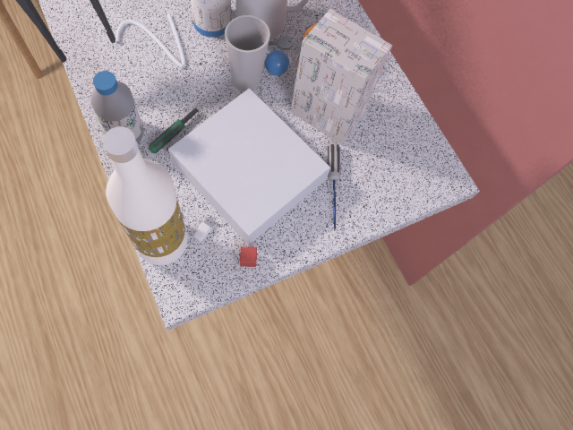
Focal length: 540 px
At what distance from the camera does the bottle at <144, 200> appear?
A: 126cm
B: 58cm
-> B
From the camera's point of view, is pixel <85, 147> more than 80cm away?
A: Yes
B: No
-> A
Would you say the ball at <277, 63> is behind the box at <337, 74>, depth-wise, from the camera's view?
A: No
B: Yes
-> B
